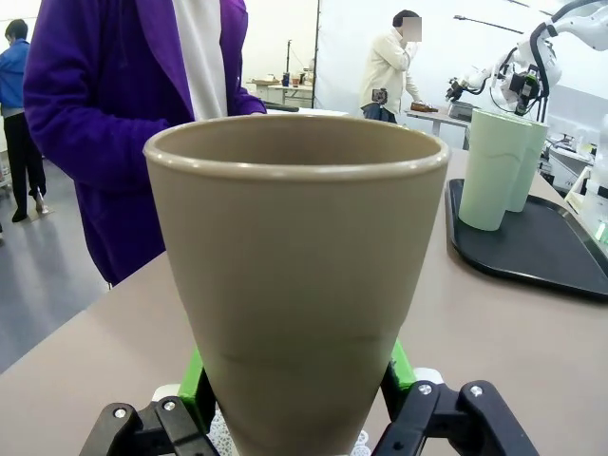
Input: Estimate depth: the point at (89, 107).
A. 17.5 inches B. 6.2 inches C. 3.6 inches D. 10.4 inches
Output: A
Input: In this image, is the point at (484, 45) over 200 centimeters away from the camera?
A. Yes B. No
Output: A
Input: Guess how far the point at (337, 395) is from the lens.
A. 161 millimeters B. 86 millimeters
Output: B
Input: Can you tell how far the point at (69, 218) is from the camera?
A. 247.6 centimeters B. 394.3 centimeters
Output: A
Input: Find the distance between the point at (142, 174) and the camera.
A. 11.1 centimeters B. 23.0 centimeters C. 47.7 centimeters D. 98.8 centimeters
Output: C
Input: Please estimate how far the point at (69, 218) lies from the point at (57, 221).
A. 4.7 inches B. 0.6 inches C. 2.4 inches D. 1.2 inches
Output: A
